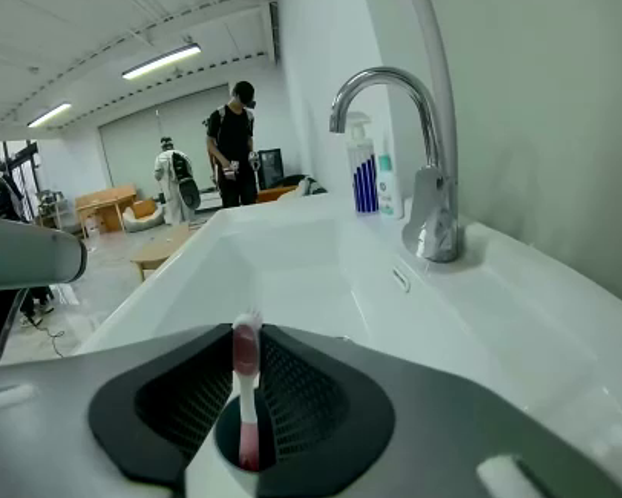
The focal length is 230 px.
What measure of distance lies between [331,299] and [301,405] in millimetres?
415

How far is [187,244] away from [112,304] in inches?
94.21

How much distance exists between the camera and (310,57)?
1141mm

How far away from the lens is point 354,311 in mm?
456

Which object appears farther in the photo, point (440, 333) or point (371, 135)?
point (371, 135)

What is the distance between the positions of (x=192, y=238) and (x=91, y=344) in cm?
34.5

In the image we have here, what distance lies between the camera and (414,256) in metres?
0.343

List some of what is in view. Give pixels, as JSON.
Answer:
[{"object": "cup", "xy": [221, 440]}]

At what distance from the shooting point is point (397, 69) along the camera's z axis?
0.241 meters

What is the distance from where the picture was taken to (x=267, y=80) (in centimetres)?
361.4

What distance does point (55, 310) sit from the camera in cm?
171.2

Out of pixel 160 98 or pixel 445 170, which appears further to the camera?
pixel 160 98

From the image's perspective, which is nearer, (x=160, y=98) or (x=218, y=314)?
(x=218, y=314)

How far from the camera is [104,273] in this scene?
247.9 cm

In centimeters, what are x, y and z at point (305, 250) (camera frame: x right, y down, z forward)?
(-1.3, 0.4, 59.9)

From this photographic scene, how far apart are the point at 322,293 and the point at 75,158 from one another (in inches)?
253.31

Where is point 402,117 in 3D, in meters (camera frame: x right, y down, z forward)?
(0.220, -0.291, 0.484)

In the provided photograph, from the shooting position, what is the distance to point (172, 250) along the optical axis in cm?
144.8
